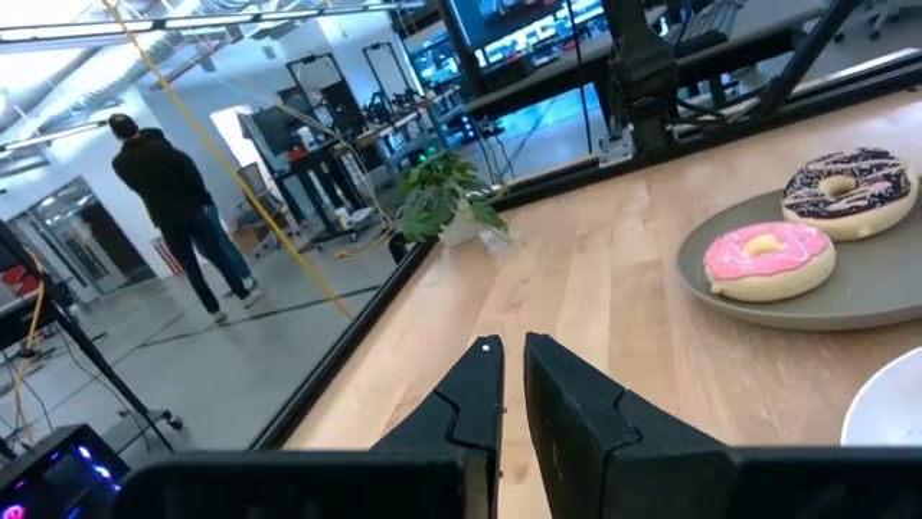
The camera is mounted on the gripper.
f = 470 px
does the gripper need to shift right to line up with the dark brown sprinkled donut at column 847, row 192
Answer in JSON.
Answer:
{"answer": true}
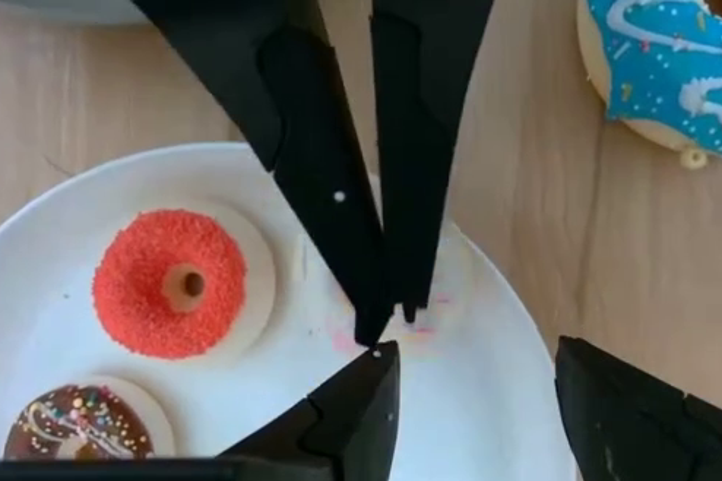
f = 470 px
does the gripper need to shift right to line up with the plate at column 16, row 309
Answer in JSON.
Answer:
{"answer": false}
